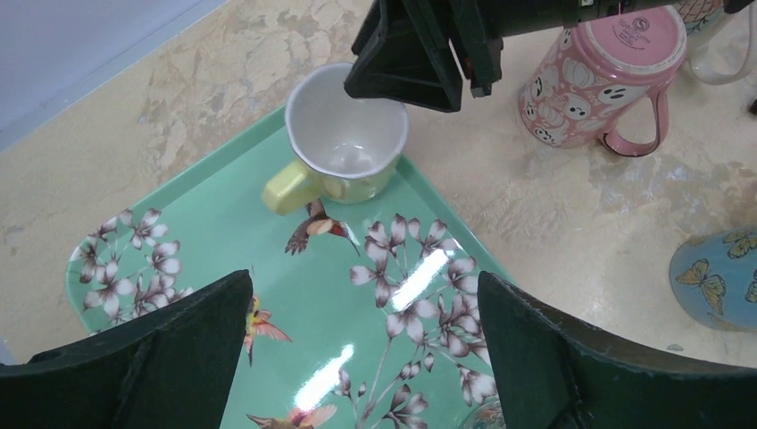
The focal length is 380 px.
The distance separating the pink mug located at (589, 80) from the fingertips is 25.1 cm.
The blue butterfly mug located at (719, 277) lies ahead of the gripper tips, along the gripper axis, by 8.2 cm.
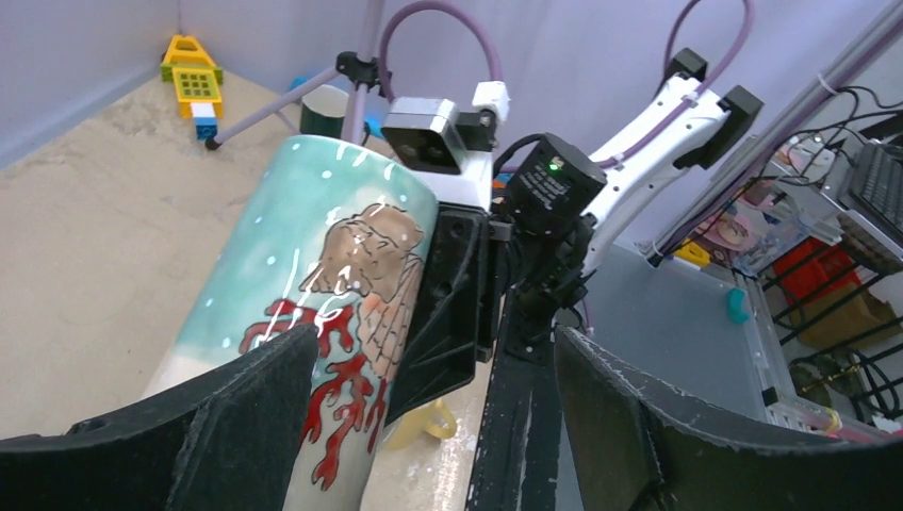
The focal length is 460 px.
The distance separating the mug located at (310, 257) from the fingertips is 5.2 cm.
